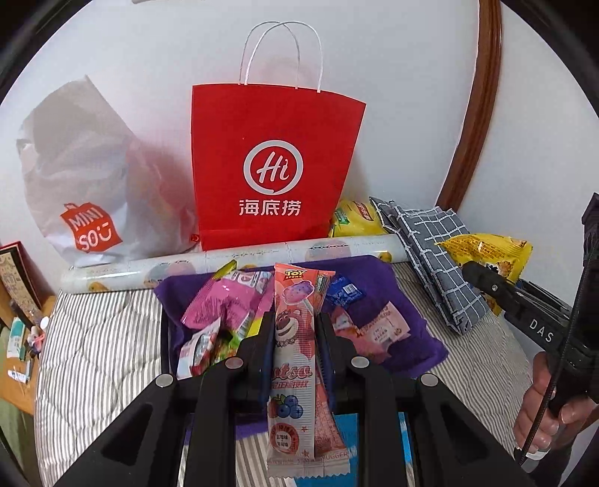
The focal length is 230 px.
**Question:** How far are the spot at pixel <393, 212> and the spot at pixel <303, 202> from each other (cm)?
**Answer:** Around 20.3 centimeters, point to point.

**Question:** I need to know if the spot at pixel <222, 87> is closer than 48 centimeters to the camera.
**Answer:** yes

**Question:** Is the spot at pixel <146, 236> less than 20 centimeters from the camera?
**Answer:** no

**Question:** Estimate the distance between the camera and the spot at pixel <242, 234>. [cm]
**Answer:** Roughly 36.6 centimeters.

